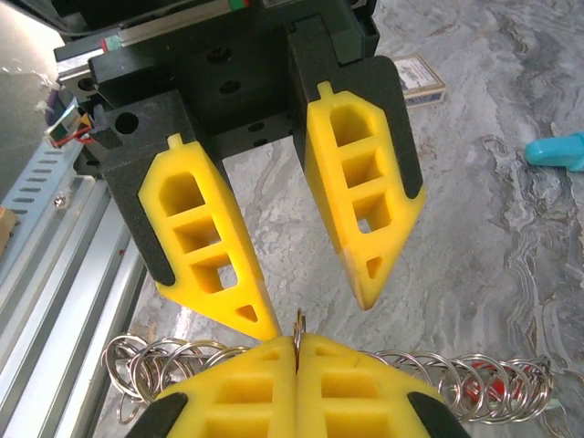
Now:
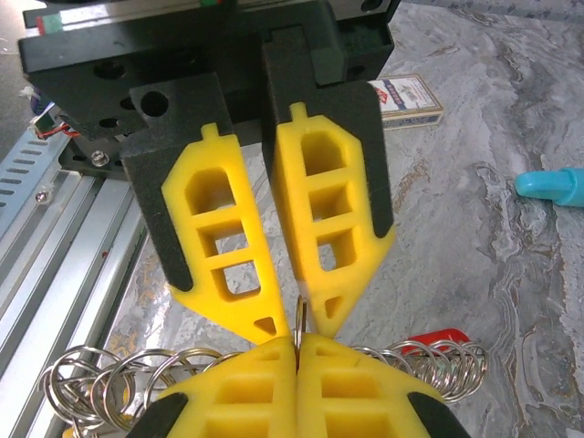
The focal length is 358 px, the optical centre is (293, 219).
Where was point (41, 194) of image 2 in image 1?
[59, 199]
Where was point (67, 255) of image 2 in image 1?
[86, 255]
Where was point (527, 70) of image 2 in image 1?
[532, 41]
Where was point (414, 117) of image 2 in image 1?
[417, 96]
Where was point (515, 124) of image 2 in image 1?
[521, 95]
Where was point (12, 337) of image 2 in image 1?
[40, 333]
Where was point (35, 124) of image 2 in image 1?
[49, 134]
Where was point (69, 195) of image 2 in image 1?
[85, 199]
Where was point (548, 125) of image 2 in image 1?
[557, 93]
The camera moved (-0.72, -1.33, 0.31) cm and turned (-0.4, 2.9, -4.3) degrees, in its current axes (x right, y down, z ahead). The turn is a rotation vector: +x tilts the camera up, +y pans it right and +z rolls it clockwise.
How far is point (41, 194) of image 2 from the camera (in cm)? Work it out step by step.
Match in image 1: (59, 199)
Lens distortion: small
Without the rotation = (59, 199) rotated by (0.4, -2.9, 4.3) degrees = (34, 177)
Parallax in y = 177 - 194 = -17 px
Pixels from centre = 177 - 219 = -42 px
Depth = (focal length · move down - pixels from centre · move ahead) / parallax = (358 · (-1.33) - (-42) · 0.31) / (-17) = (-476.14 - (-13.02)) / (-17) = -463.12 / (-17) = 27.2 cm
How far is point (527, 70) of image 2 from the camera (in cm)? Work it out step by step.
Match in image 1: (532, 41)
Lens distortion: small
Without the rotation = (532, 41) rotated by (0.4, -2.9, 4.3) degrees = (520, 61)
Parallax in y = 61 - 70 = -9 px, too small to triangulate
Depth ≈ 42.1 cm
